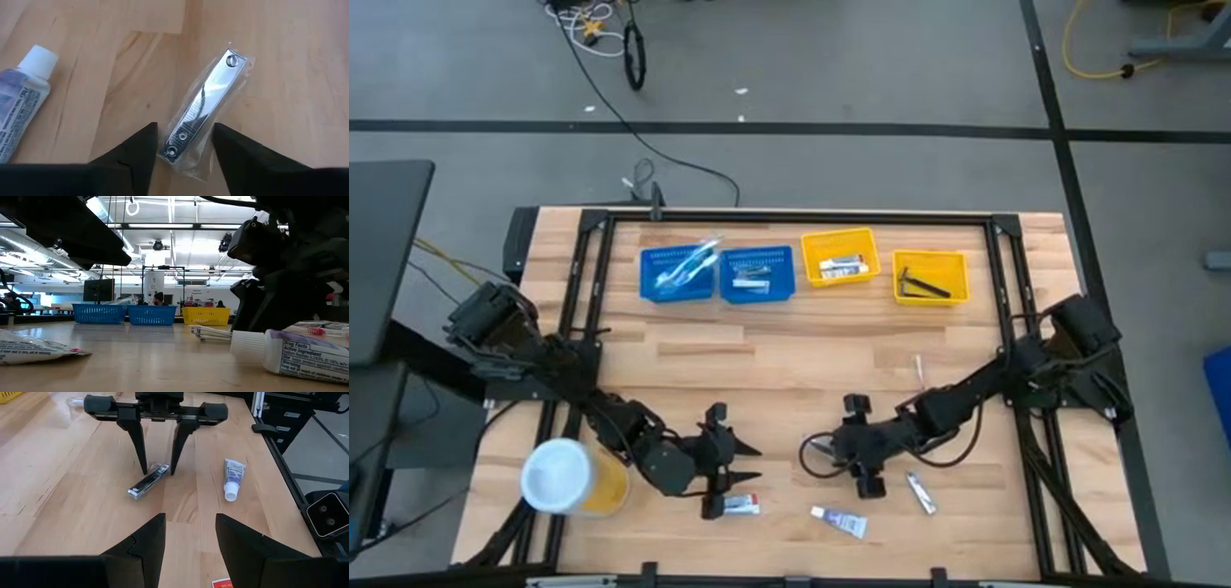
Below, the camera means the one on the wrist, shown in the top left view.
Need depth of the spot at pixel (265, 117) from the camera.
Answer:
116 mm
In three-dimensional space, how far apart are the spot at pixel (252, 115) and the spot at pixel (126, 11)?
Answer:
128 mm
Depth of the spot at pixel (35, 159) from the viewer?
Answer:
109 mm
